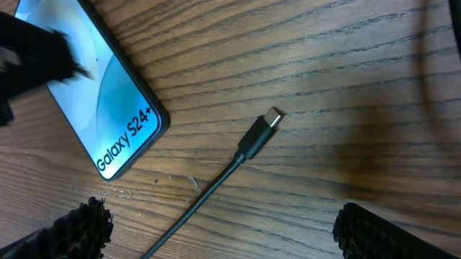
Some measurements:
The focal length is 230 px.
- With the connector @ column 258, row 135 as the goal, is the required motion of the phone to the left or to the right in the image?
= right
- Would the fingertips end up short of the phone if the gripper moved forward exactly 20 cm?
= no
